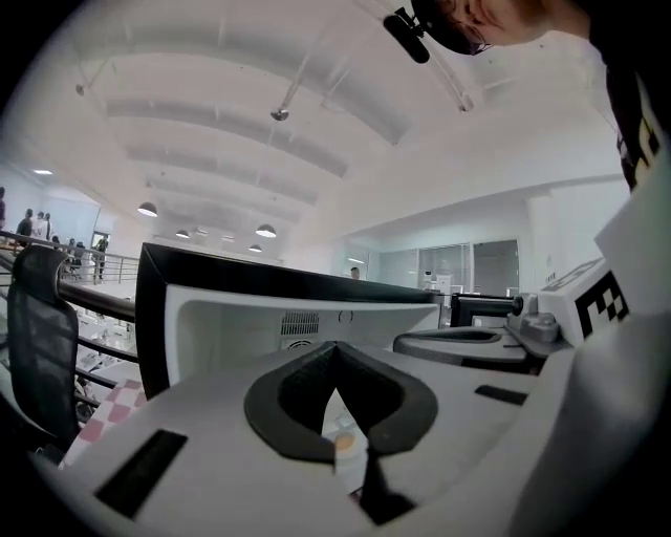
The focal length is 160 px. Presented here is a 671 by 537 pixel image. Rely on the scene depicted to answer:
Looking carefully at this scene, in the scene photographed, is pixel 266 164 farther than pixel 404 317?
Yes

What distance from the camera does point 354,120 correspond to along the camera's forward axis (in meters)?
2.022

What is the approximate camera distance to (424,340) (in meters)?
0.118

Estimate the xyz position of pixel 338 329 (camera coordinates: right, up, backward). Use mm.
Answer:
(7, -158, -377)

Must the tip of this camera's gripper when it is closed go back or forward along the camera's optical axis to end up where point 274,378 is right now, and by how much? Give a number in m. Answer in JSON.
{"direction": "back", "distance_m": 0.052}

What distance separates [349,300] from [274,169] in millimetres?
3807

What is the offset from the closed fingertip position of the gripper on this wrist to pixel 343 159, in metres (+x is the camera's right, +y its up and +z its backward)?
(0.158, 2.244, -2.773)

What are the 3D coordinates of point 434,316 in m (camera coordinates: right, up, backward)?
(0.193, -0.097, -0.271)

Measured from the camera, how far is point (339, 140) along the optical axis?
2.442 m

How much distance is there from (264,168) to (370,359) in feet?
12.813

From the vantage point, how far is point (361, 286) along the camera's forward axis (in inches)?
5.70

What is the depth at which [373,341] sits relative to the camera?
0.375 metres

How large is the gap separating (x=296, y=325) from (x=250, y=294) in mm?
251

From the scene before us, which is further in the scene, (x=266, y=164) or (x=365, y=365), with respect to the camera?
(x=266, y=164)

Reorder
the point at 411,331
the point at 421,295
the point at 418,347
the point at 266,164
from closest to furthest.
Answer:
the point at 418,347 < the point at 421,295 < the point at 411,331 < the point at 266,164

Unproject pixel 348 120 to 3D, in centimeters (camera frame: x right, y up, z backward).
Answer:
(21.8, 240.2, -203.5)

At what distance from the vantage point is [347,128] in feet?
7.203

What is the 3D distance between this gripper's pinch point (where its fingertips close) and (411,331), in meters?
0.260

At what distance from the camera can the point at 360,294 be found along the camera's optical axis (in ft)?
0.474

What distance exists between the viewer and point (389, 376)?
0.060 meters

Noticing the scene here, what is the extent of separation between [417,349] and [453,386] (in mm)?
79

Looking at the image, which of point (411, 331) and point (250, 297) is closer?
point (250, 297)

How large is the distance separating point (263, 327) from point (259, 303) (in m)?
0.229

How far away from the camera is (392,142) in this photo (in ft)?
7.742

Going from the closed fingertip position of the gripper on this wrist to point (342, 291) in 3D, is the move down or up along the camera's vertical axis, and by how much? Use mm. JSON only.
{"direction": "up", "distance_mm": 33}

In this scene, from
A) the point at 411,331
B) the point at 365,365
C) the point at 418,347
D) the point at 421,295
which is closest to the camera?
the point at 365,365

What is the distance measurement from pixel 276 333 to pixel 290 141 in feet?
11.225
